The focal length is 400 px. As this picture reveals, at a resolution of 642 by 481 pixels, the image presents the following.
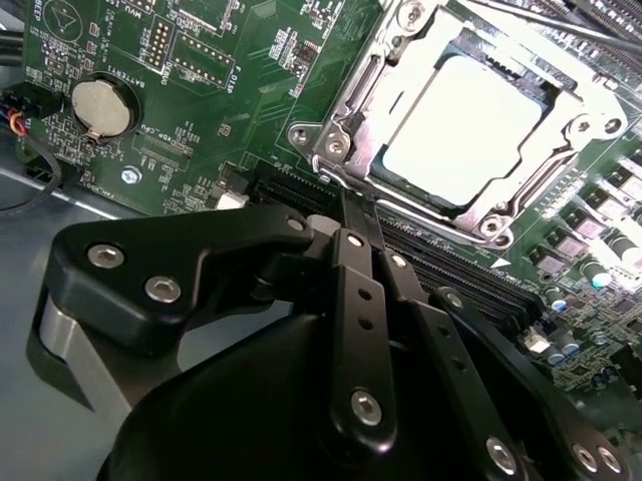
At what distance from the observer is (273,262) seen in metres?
0.106

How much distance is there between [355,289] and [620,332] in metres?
0.176

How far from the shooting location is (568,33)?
0.396 ft

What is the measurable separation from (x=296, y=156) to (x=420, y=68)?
5.3cm

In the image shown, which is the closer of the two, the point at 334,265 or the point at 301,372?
the point at 301,372

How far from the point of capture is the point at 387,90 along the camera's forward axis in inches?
5.05

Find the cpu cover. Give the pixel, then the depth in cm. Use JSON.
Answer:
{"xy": [350, 96], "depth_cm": 13.1}

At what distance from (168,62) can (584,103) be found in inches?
5.49

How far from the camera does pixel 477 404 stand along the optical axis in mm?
73

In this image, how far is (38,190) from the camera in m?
0.153

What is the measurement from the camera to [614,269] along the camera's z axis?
17.1 centimetres

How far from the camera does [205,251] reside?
0.084 m

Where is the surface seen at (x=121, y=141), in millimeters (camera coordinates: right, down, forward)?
(-75, -37, 150)

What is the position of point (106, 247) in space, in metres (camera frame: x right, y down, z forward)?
(-0.040, 0.002, 0.074)

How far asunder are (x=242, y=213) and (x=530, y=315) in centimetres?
14.4

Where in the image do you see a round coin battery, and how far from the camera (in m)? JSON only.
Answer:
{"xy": [102, 106], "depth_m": 0.136}

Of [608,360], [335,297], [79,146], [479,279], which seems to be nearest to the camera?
[335,297]

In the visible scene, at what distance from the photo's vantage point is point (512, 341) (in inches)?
7.22

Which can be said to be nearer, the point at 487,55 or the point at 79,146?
the point at 487,55
